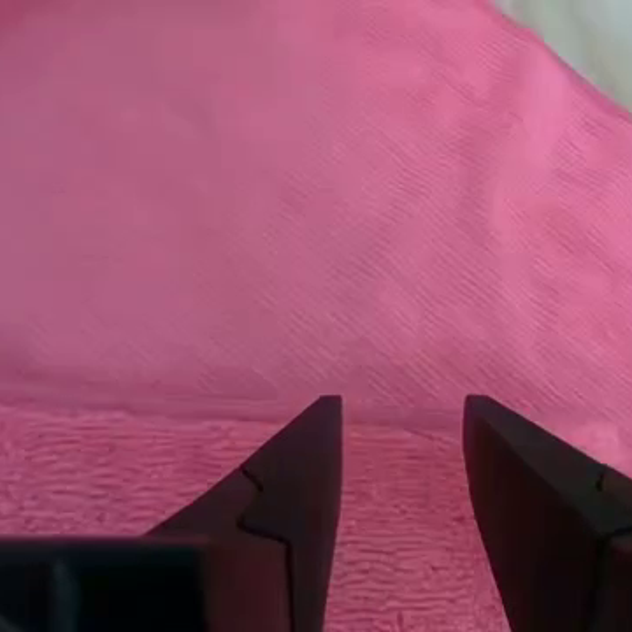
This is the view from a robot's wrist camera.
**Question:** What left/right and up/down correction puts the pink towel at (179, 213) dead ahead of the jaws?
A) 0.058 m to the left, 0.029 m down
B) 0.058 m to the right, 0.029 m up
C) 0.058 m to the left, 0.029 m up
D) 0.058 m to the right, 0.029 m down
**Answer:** C)

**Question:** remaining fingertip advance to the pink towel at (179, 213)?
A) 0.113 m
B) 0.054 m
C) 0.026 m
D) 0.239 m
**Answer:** B)

